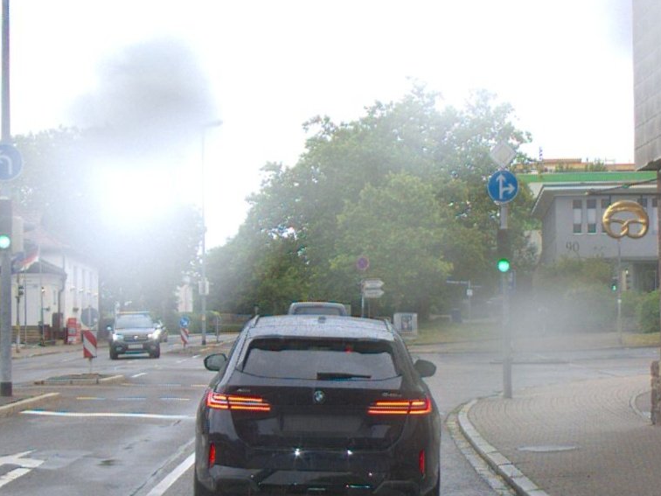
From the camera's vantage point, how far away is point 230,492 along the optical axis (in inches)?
385

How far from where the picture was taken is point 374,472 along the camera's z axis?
9.81 m

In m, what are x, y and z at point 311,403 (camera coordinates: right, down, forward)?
(-0.13, 1.04, 9.84)

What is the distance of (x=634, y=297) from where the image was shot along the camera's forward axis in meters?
77.1

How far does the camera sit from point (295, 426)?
9901 millimetres

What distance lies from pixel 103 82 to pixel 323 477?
1509cm

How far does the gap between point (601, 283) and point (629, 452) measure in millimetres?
61714

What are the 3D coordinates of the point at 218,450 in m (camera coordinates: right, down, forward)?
(-0.79, 1.36, 9.88)

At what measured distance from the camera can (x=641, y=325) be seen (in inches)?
2826

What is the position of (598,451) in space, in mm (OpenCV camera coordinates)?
(2837, 2053, 14815)

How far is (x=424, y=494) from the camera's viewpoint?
979cm

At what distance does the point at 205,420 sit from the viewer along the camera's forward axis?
9850mm

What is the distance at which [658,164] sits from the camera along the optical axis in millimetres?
18718

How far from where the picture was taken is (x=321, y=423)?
981cm
